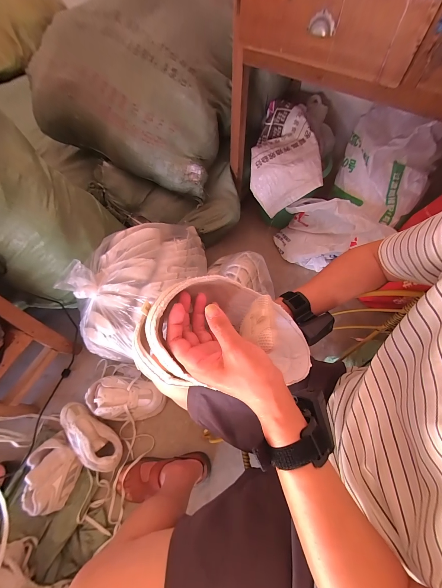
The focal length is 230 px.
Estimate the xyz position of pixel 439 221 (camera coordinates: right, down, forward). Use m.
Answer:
(0.278, -0.090, 0.282)

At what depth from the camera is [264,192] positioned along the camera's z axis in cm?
101.1

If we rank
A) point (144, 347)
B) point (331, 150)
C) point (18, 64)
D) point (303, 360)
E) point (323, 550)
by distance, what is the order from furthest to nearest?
point (18, 64)
point (331, 150)
point (303, 360)
point (144, 347)
point (323, 550)

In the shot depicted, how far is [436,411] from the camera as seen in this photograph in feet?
0.665

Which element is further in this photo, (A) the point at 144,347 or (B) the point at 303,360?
(B) the point at 303,360

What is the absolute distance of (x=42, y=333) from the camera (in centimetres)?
72.3

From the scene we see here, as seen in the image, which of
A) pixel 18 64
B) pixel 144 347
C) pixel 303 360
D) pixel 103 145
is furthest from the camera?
pixel 18 64

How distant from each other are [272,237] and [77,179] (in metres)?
0.984

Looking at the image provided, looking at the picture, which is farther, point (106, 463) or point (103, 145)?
point (103, 145)

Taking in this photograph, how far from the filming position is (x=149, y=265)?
69.9 centimetres

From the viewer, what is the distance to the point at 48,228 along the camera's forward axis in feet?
1.919

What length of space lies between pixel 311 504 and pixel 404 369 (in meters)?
0.196

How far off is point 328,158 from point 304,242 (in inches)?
14.81

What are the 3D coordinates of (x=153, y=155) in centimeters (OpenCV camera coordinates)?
(-23.2, -47.6, 84.3)

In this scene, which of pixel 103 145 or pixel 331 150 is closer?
pixel 103 145

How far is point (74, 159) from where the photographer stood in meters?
1.147

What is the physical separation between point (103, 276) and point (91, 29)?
29.26 inches

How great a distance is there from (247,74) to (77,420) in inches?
48.33

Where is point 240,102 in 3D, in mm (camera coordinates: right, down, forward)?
(72, -660, 838)

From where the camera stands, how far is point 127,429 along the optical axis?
0.747 m

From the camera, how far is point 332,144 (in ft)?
3.374

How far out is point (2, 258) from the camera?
22.70 inches

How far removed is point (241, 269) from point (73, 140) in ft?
2.786
